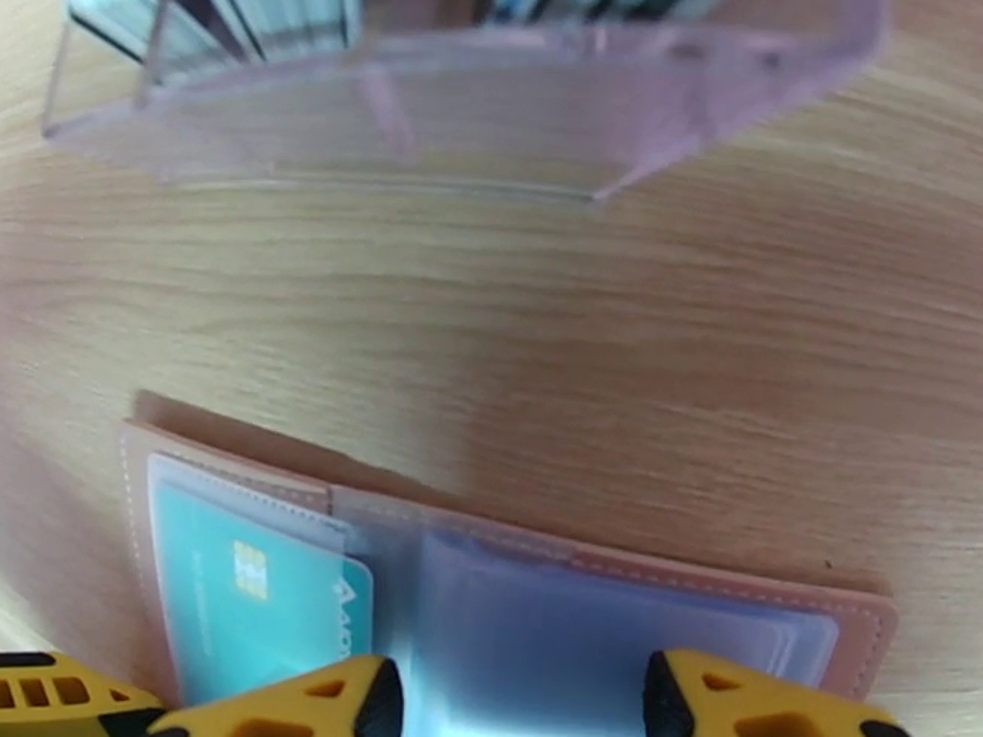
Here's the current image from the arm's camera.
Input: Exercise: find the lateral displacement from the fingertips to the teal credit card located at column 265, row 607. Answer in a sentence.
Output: The arm's lateral step to align the jaws with the teal credit card located at column 265, row 607 is 2.0 inches to the left.
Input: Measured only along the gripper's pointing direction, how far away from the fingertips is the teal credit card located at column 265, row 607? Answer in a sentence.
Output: Projected onto the approach axis, the distance from the fingertips to the teal credit card located at column 265, row 607 comes to 0.8 inches.
